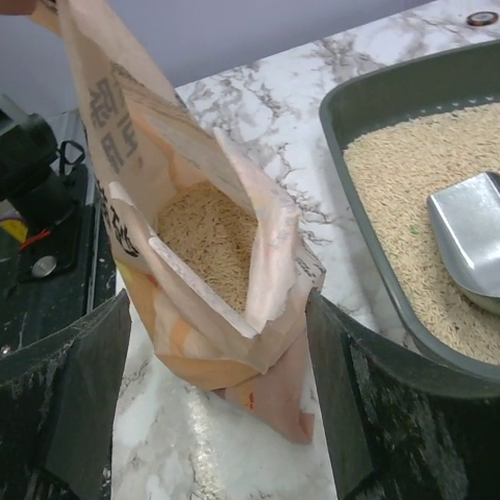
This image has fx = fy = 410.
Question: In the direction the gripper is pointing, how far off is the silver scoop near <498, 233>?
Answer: 12.1 centimetres

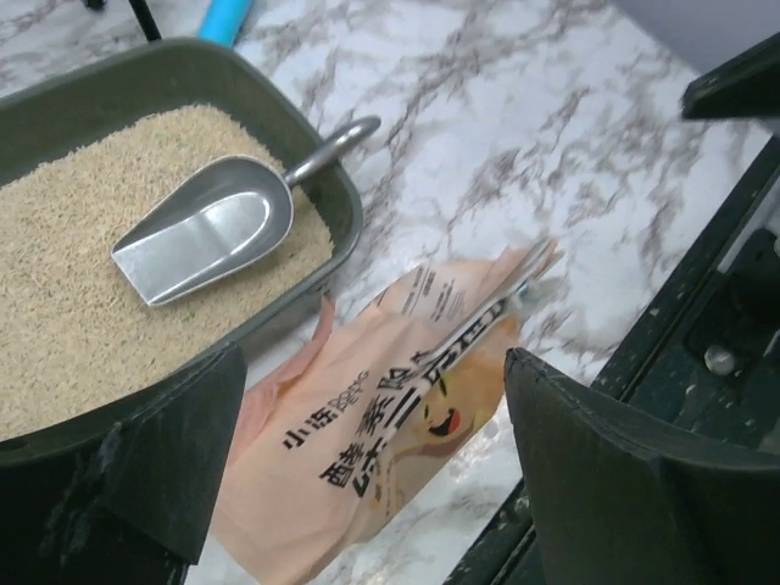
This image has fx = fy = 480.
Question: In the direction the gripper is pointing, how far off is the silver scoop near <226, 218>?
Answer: 21.8 centimetres

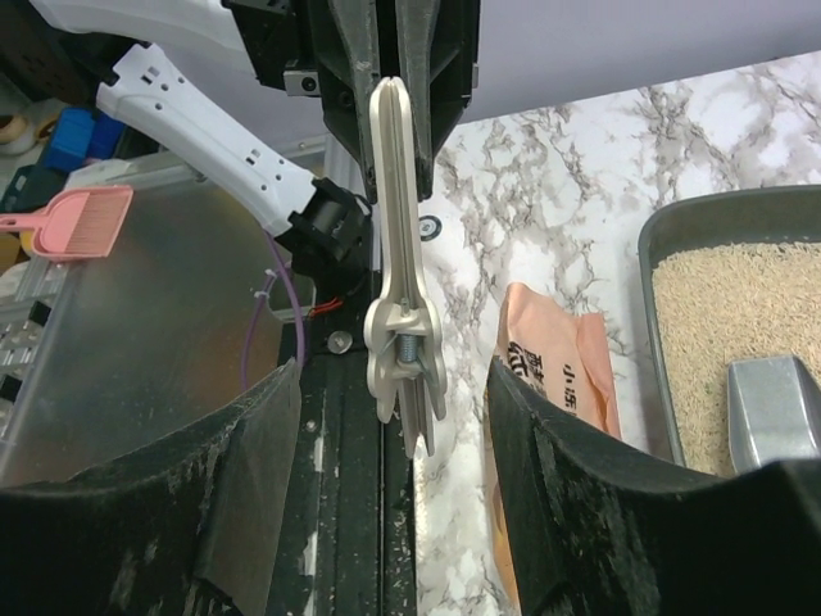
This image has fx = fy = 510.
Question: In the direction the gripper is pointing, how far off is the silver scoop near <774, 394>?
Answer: 13.5 centimetres

